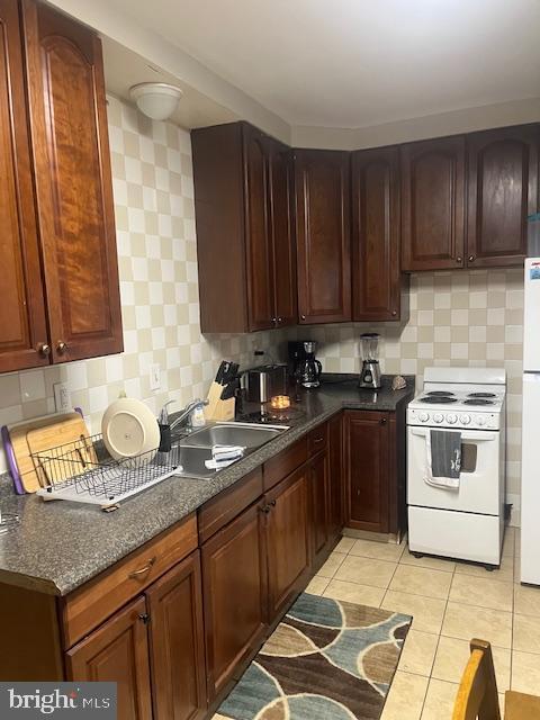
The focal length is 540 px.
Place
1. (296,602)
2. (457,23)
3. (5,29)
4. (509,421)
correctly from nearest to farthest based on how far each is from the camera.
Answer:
(5,29) → (457,23) → (296,602) → (509,421)

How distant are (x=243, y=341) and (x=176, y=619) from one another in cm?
188

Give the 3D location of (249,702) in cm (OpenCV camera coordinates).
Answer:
(-8, 127, 200)

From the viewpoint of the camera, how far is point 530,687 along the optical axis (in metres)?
2.00

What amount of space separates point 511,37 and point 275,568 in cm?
239

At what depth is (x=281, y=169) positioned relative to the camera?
3.12 metres

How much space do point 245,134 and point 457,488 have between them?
7.03 feet

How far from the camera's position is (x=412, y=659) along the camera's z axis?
2.21 meters

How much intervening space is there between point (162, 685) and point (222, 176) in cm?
219

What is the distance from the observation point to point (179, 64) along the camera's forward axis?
2146 millimetres

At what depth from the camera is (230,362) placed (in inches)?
115

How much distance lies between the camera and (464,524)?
2.93 meters

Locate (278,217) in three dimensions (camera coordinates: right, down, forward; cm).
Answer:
(5, -81, 309)

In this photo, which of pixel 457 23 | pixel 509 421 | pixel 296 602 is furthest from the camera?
pixel 509 421

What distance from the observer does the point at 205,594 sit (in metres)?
1.81

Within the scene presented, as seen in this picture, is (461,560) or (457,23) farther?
(461,560)

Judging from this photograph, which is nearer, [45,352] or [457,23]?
[45,352]

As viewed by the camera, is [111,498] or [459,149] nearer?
[111,498]

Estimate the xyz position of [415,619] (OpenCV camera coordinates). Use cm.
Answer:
(67, 119, 248)

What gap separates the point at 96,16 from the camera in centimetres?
171

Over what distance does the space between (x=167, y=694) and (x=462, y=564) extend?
1.95m

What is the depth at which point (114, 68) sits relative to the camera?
1998mm

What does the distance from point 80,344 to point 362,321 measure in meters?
2.10
